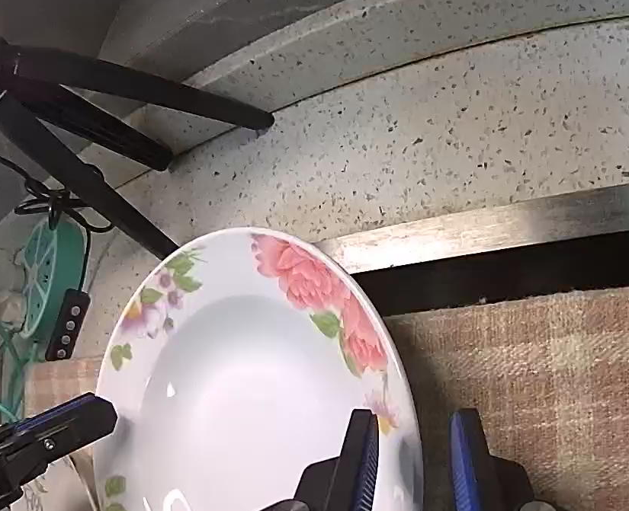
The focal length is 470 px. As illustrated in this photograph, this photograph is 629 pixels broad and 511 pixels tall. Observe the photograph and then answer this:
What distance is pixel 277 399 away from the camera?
18.3 centimetres

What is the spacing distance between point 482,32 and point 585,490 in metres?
0.212

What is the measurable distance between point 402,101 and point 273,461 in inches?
7.31

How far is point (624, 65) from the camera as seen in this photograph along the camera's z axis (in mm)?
172

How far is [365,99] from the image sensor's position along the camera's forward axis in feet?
0.826

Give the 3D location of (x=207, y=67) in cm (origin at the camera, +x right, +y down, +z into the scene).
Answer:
(-6.8, -11.2, 26.3)

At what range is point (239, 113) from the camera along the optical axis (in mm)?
274

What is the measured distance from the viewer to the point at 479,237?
0.189 metres

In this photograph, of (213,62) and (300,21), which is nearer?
(300,21)

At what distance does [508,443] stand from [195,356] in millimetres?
140

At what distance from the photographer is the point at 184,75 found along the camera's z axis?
0.269m

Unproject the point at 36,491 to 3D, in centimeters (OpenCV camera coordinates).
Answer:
(-22.8, 17.0, 28.7)

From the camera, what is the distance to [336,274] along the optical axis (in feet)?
0.493

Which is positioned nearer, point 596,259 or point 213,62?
point 596,259

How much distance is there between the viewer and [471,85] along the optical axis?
0.216 metres

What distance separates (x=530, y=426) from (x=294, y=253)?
99mm

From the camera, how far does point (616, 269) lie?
15.3 centimetres

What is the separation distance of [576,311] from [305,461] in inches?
4.43

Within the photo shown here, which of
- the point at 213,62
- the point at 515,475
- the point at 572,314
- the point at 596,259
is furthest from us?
the point at 213,62

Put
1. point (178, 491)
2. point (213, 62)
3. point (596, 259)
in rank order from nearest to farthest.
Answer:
point (596, 259) < point (178, 491) < point (213, 62)

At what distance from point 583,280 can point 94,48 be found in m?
0.347

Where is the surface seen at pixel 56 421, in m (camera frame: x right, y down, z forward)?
(-0.124, 0.071, 0.187)

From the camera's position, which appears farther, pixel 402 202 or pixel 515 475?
pixel 402 202
